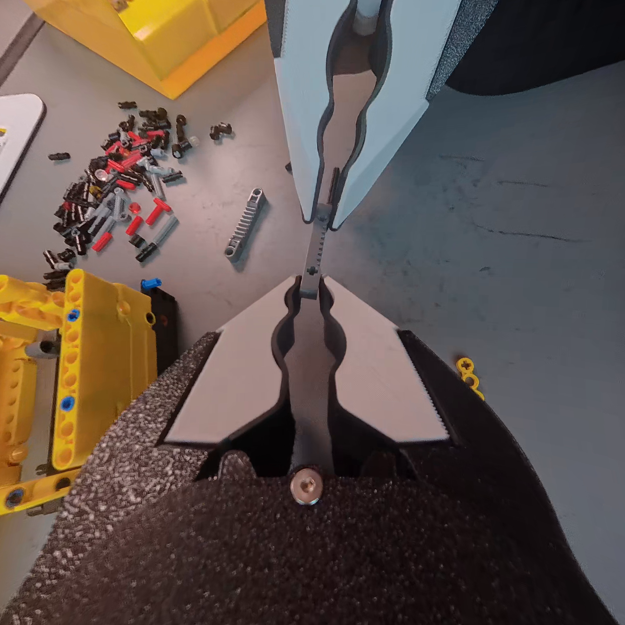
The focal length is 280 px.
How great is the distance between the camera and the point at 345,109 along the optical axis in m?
0.217

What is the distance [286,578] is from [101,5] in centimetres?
30.5

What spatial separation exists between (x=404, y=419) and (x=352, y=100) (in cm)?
24.4

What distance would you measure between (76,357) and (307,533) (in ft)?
0.347

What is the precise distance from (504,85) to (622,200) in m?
0.109

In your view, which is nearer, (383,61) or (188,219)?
(383,61)

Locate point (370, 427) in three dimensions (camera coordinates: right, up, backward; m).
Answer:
(0.014, -0.027, -0.067)

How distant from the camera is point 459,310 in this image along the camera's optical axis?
0.519ft

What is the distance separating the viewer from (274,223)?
19.4cm

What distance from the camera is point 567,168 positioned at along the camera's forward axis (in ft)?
0.570

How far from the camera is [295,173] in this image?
0.429ft

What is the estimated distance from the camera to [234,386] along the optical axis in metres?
0.077

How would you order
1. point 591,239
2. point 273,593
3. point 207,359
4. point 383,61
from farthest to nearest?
point 591,239 → point 383,61 → point 207,359 → point 273,593

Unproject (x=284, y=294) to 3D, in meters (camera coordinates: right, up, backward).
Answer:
(-0.012, 0.008, -0.116)

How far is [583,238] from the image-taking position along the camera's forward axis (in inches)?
6.27

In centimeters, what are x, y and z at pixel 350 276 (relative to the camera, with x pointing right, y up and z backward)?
(2.3, 2.3, -17.4)

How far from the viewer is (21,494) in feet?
0.309

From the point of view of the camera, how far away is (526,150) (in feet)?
0.596

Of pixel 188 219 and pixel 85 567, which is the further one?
pixel 188 219

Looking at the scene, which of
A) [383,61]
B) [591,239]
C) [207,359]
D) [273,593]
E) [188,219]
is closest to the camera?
[273,593]

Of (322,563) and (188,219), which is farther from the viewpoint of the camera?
(188,219)

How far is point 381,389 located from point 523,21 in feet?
0.899

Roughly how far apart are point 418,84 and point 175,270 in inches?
6.75
